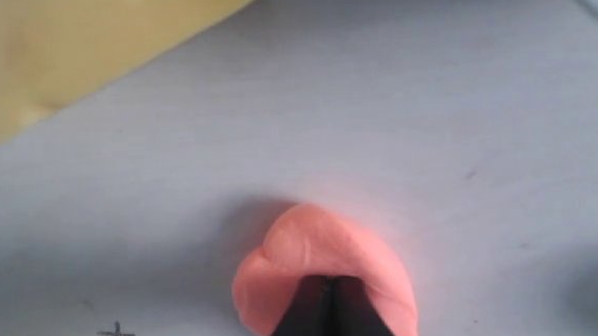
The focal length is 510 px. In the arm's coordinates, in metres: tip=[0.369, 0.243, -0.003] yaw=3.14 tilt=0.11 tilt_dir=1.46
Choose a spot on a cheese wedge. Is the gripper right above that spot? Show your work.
Cheese wedge: pixel (90, 27)
Where the gripper would land: (332, 262)
Error right in the picture: about -0.042 m
Error up in the picture: about 0.067 m
Picture right, in the arm's axes = (cos(yaw), sin(yaw)) = (cos(3.14), sin(3.14)) = (-1.000, 0.002)
Picture up, in the arm's axes = (-sin(yaw), cos(yaw)) = (-0.002, -1.000)
Move = error right * picture right + error up * picture up = -0.042 * (-1.000, 0.002) + 0.067 * (-0.002, -1.000) = (0.042, -0.067) m
Goal = tip + move = (0.369, 0.243) + (0.042, -0.067) = (0.411, 0.176) m
Length of the move = sqrt(0.042^2 + (-0.067)^2) = 0.079 m
Lined up (within 0.02 m)? 0.079 >= 0.02, so no
